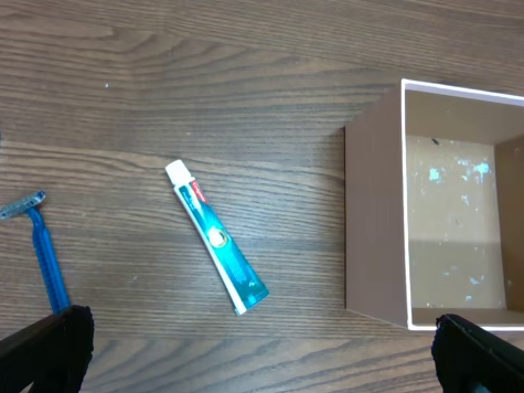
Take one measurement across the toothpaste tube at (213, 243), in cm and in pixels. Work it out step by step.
Real size ≈ 14.2 cm
Opposite edges: (165, 169), (254, 305)
Size in pixels = √((254 − 165)² + (305 − 169)²) = 163 px
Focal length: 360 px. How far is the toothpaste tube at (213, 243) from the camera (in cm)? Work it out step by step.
Distance from the camera = focal length × real size / size in pixels = 360 × 14.2 / 163 = 31.4 cm
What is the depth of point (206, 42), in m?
0.356
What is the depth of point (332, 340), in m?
0.332
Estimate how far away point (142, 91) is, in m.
0.334
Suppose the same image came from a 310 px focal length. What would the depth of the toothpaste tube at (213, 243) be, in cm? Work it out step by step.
Distance from the camera = focal length × real size / size in pixels = 310 × 14.2 / 163 = 27.0 cm
